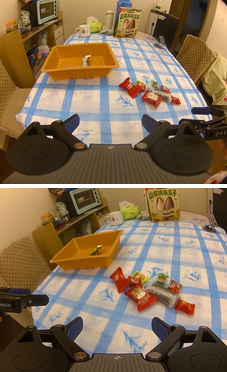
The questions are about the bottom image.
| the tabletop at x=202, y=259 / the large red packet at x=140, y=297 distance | 28.3 cm |
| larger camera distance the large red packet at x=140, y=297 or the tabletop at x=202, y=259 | The tabletop |
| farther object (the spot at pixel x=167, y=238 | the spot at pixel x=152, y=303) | The spot at pixel x=167, y=238 |
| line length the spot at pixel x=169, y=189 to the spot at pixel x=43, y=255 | 132.7 cm |
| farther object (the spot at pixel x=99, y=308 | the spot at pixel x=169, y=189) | The spot at pixel x=169, y=189 |
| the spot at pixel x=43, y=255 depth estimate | 124.2 cm |
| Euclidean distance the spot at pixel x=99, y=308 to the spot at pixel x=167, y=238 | 42.3 cm |
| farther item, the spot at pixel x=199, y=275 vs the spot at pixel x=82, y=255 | The spot at pixel x=82, y=255 |
